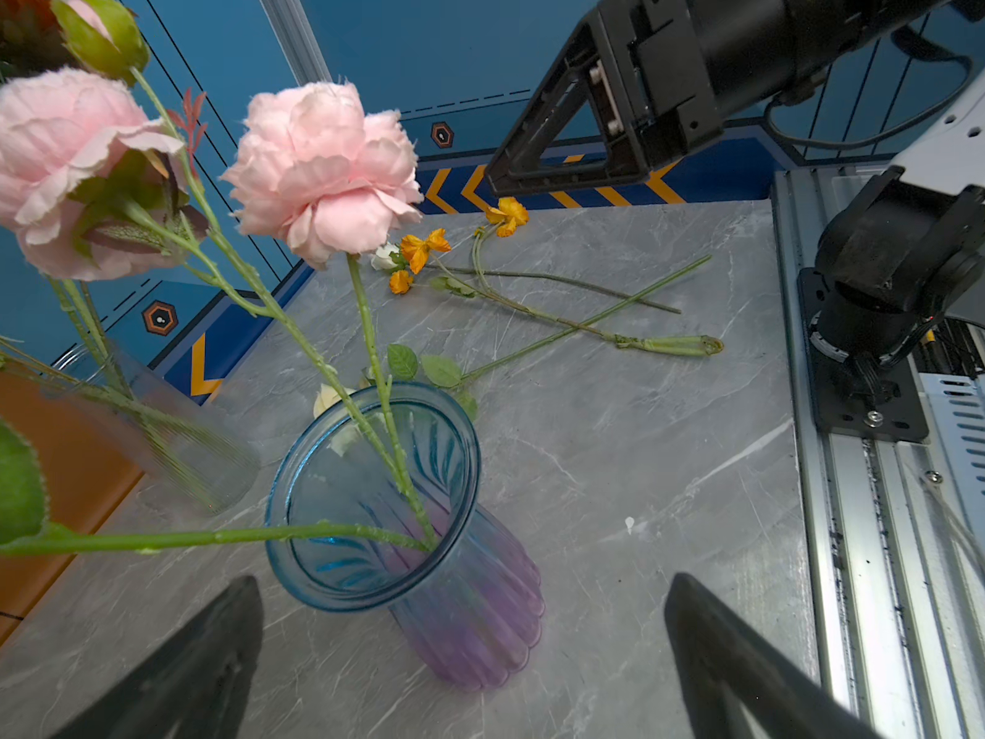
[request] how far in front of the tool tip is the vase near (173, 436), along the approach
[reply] 11.4 in
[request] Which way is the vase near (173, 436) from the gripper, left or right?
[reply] Left
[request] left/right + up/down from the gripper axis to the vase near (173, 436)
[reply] 11.6 in to the left; 6.6 in down
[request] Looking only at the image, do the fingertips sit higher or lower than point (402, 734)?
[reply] Higher
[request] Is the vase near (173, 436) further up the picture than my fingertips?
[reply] Yes
